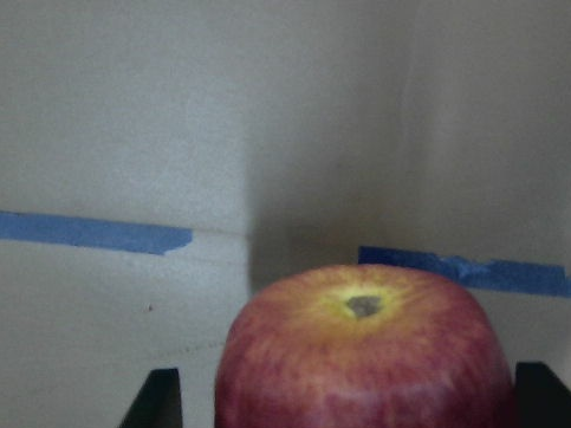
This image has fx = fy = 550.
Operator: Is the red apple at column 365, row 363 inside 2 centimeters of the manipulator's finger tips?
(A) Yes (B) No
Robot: (B)
